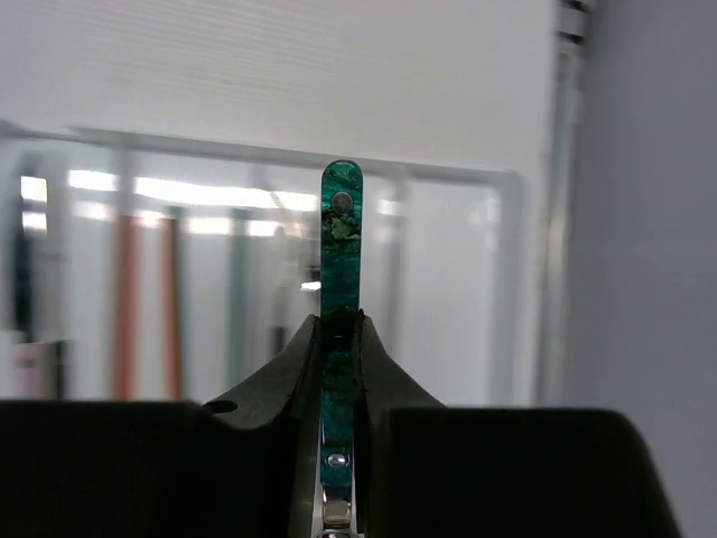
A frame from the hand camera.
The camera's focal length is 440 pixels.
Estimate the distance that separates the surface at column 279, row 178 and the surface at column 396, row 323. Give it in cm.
13.7 cm

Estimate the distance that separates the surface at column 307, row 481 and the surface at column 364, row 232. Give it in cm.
25.3 cm

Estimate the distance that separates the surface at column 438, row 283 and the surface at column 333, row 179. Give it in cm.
23.4 cm

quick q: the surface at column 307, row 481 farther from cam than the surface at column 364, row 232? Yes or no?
no

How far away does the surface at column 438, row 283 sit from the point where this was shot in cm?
34.3 cm

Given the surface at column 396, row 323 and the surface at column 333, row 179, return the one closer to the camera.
the surface at column 333, row 179

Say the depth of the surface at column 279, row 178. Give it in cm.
30.7 cm

